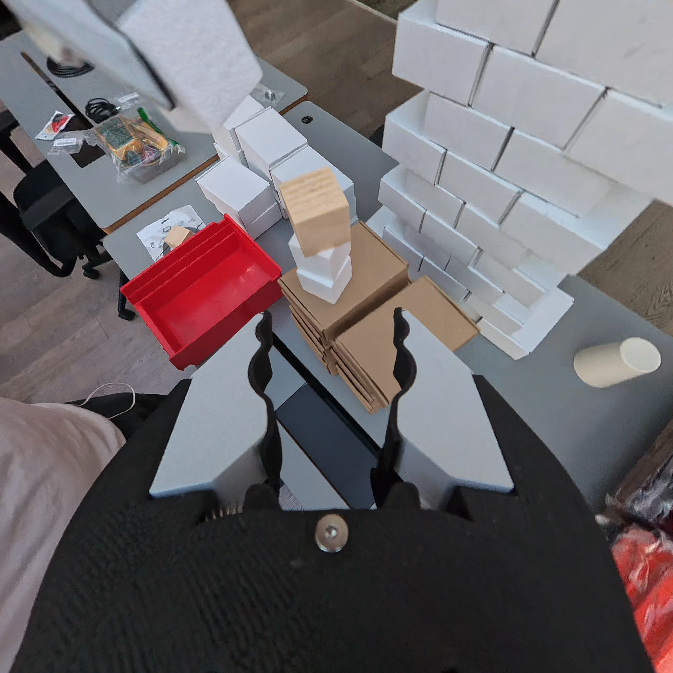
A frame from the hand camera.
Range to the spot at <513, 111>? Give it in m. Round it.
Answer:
0.28
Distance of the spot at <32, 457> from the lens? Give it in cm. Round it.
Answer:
30
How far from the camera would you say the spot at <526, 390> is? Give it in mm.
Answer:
561
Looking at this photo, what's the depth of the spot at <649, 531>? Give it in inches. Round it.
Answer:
15
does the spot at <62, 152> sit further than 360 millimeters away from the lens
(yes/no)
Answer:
Yes.
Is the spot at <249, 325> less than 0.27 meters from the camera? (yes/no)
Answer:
Yes.
